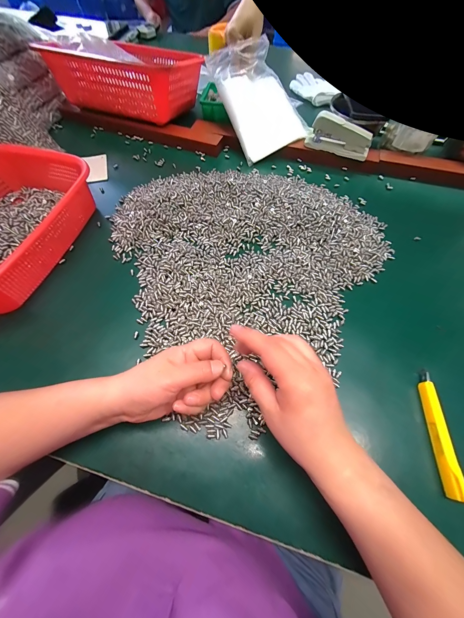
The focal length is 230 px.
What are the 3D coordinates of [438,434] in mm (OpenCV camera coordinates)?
(226, 138, 255)

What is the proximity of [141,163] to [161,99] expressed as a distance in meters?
0.124

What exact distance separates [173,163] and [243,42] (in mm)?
255

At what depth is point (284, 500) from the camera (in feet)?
0.775

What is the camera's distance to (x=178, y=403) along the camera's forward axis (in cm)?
22.4

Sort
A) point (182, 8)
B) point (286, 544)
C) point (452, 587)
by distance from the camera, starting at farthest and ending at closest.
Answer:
point (182, 8) > point (286, 544) > point (452, 587)

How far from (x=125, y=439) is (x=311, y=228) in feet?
1.318

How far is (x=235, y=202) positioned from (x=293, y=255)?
0.156 meters

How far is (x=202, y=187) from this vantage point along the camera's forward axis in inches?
16.91

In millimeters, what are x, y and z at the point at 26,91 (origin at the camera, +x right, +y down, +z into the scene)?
(-434, -459, 491)

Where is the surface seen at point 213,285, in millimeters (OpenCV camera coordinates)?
(-28, -36, 348)

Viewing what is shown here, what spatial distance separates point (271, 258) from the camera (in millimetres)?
376

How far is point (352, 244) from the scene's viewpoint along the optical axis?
377 millimetres

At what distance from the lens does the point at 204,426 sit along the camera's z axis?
266 millimetres

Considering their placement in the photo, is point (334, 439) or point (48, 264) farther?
point (48, 264)

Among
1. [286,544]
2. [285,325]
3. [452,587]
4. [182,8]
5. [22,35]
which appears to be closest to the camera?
[452,587]

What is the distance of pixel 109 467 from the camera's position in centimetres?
24.8

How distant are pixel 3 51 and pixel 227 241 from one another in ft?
1.856

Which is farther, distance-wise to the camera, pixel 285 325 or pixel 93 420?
pixel 285 325

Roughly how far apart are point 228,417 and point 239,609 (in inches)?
5.57

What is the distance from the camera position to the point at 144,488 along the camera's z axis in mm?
241

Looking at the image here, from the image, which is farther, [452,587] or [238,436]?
[238,436]

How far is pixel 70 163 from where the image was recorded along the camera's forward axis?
1.274 feet
